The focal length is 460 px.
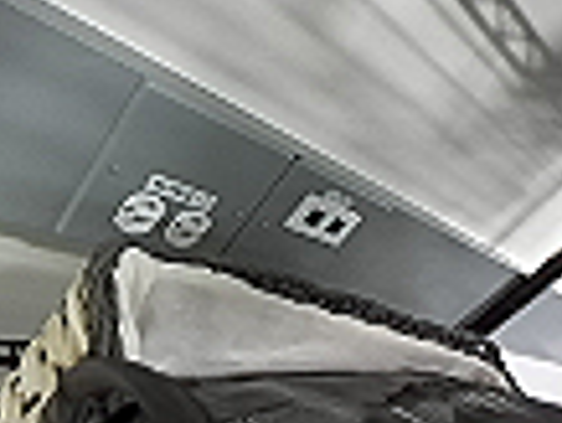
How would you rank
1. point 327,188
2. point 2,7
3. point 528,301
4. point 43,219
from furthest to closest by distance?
1. point 528,301
2. point 327,188
3. point 43,219
4. point 2,7

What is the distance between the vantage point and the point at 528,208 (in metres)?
0.63

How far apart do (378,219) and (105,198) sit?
24.6 centimetres

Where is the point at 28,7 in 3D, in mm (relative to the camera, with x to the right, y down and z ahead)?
(-125, -101, 214)

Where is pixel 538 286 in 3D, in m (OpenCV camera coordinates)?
(0.320, 0.095, 0.628)

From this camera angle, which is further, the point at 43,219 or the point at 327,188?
the point at 327,188

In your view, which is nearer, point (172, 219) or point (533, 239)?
point (172, 219)

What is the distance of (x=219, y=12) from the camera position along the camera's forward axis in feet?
0.97

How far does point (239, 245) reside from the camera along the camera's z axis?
1.218 ft

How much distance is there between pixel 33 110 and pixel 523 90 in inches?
17.31

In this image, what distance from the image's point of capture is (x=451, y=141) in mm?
482

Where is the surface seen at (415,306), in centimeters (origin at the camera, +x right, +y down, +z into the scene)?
(15.7, 11.4, 57.5)

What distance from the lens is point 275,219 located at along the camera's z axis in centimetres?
37.0

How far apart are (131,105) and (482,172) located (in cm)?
41.2

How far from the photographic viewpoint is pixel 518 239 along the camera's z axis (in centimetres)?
67.9

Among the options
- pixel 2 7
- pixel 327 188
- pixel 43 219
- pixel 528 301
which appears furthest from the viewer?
pixel 528 301

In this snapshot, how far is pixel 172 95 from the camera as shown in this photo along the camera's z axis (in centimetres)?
26.8

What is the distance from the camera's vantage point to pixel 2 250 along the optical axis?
0.33m

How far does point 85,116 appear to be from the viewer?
25.0cm

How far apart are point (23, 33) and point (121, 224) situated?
13.4 centimetres

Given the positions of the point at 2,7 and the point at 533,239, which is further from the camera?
the point at 533,239

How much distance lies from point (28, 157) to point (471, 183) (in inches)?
18.03

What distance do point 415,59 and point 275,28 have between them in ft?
0.43
